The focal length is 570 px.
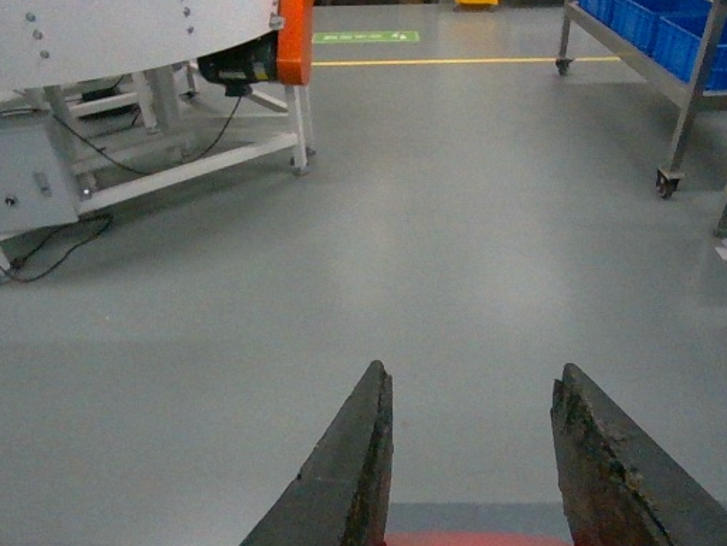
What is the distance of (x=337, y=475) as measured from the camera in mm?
72

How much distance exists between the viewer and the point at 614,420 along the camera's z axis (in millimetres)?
77

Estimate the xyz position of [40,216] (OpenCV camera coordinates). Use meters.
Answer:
(-0.973, -0.171, 1.745)

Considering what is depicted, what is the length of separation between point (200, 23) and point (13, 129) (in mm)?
593

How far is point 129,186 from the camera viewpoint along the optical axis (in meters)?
1.954

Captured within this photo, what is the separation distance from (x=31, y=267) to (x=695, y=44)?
2.354 meters

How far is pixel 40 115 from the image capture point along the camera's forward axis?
1665mm

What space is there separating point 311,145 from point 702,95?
150.5 cm

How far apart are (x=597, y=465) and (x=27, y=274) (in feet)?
6.962

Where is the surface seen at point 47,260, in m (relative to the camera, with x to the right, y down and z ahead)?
(-1.056, -0.043, 1.937)

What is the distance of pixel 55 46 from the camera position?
4.765ft

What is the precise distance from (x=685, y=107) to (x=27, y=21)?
1.976 m

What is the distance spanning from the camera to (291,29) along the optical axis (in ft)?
6.259

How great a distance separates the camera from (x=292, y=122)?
222.6cm

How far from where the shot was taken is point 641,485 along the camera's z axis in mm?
69

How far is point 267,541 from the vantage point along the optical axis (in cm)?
6.5

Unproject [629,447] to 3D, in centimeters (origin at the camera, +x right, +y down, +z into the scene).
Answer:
(3.5, 2.3, 7.3)
